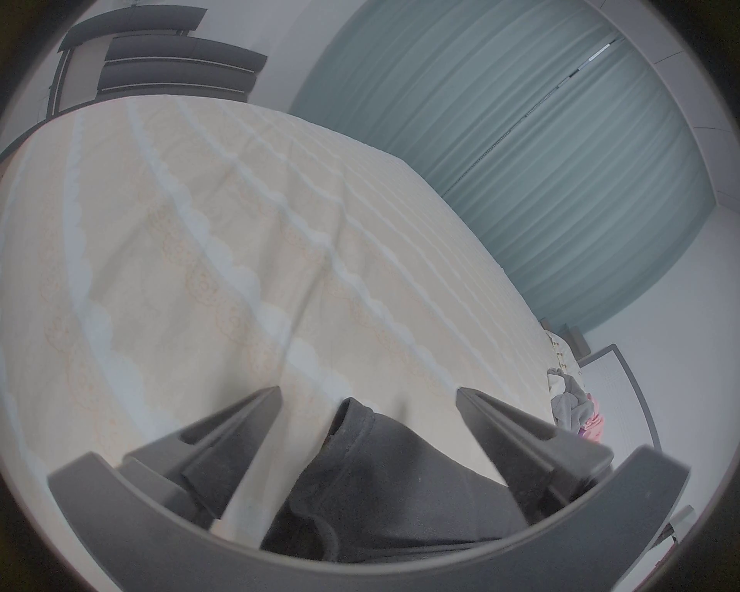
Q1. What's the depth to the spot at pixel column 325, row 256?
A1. ~15.8 centimeters

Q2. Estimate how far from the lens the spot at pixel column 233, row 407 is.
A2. ~6.4 centimeters

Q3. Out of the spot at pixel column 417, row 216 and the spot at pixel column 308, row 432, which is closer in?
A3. the spot at pixel column 308, row 432

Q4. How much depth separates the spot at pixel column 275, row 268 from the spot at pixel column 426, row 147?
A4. ~104.8 centimeters

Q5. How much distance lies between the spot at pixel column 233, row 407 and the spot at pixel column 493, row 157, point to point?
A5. ~161.0 centimeters

